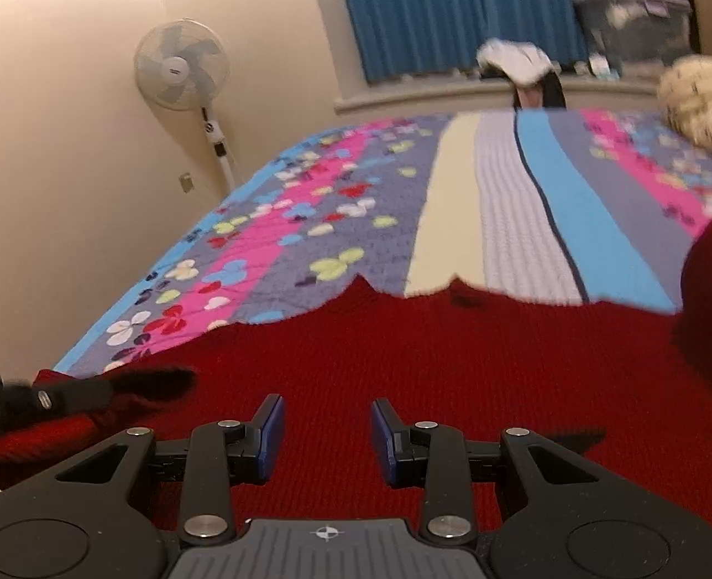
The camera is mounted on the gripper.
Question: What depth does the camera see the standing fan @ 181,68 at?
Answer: 149.5 cm

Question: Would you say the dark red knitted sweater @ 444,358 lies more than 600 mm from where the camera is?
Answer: nope

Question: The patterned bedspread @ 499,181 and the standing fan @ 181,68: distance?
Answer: 148.7 cm

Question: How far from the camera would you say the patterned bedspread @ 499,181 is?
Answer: 69.9 cm

